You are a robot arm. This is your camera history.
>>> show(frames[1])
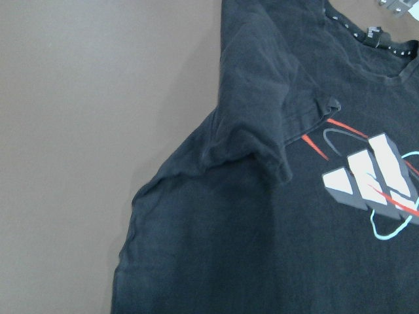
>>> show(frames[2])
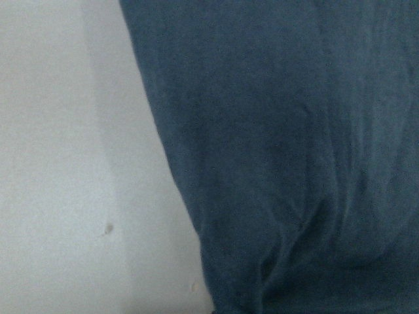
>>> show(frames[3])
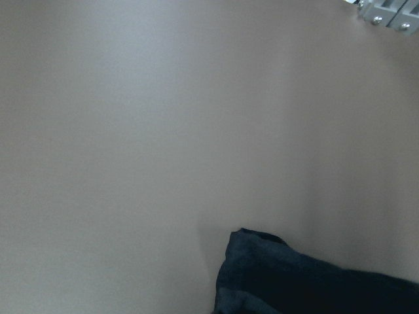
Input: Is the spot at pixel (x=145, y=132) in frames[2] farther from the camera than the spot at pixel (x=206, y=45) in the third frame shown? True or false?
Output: False
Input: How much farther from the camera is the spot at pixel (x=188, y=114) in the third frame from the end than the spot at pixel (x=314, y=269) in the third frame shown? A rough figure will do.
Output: 8 cm
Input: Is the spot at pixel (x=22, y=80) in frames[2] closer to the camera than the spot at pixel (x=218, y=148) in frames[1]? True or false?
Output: True
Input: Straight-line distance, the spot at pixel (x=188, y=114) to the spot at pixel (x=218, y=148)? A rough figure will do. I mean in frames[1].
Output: 5 cm
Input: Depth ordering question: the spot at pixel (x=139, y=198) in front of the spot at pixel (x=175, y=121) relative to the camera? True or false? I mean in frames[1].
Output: True
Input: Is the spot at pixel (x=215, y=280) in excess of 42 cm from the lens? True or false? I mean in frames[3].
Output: False
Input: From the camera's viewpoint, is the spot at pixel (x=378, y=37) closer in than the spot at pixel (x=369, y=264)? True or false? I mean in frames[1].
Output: False
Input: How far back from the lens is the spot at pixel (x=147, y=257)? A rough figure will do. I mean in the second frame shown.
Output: 15 cm
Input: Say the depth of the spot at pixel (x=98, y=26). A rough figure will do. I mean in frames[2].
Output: 15 cm
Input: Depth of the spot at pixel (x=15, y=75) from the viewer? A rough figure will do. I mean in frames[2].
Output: 14 cm
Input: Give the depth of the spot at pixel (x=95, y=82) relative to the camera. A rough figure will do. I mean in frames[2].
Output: 15 cm
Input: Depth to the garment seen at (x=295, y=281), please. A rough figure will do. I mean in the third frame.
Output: 22 cm
